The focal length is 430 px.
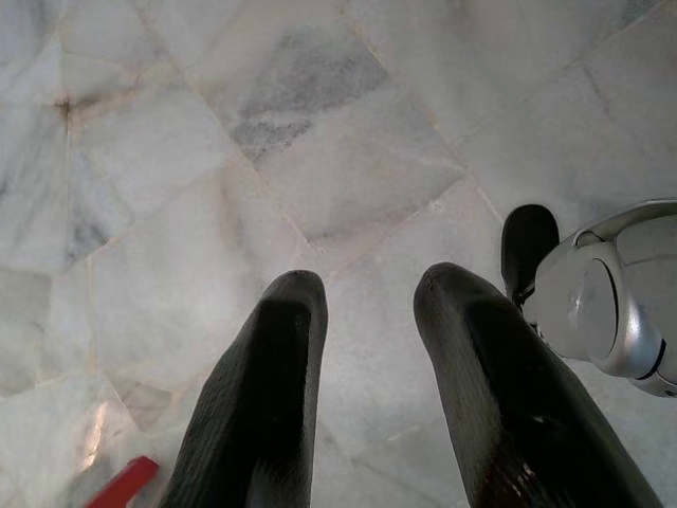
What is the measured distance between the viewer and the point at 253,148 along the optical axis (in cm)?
70.7

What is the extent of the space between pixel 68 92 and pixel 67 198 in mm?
205

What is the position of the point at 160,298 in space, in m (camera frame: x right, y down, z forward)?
(-0.331, 0.085, 0.767)

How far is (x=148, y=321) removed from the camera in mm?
776

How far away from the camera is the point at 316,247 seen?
2.236 feet

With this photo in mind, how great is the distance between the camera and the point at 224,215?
72.5 centimetres

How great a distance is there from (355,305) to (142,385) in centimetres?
44.3

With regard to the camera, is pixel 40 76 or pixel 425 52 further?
pixel 40 76

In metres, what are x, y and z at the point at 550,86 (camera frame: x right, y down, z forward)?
(0.292, -0.233, 0.594)

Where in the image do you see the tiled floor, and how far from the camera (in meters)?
(212,159), 0.729 meters

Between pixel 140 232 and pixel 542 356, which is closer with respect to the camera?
pixel 542 356

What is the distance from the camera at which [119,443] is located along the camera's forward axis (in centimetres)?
80.5

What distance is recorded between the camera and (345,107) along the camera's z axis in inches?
26.12

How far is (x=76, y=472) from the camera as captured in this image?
0.837m

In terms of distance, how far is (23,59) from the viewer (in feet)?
2.785

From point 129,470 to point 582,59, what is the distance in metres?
0.978

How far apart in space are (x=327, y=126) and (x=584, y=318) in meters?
0.506

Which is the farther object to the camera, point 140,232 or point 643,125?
point 140,232
